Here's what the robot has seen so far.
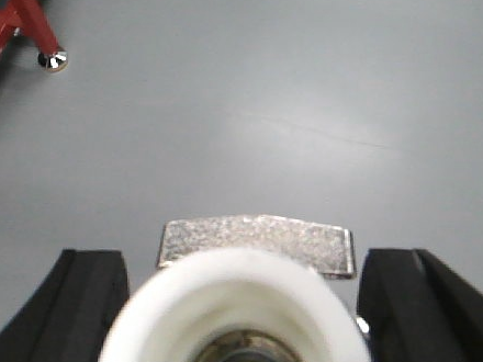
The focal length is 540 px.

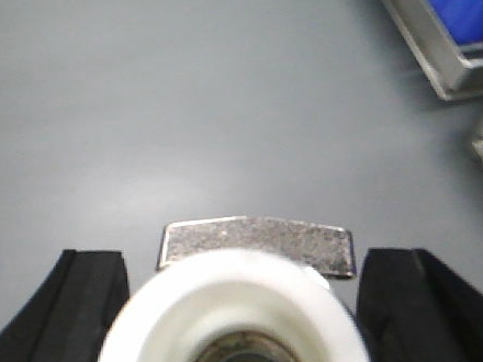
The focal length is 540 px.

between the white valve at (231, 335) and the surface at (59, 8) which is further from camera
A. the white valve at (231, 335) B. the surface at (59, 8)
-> B
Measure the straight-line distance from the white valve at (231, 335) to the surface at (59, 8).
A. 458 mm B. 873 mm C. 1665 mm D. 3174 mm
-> C
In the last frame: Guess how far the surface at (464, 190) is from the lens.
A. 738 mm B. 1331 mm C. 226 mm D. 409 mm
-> B
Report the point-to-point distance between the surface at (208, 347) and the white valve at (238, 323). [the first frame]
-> 16 mm
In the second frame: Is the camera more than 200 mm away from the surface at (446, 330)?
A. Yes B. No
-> B
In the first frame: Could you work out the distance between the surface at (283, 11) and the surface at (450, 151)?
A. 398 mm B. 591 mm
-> B
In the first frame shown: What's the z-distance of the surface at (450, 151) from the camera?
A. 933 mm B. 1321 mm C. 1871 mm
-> B
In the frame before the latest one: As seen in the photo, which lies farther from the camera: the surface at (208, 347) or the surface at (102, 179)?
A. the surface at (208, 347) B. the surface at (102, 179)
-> B
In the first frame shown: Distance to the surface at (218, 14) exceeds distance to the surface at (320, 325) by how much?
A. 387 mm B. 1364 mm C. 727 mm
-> B
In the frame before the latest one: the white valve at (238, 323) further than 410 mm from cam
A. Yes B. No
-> B
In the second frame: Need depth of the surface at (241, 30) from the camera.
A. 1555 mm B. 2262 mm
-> A
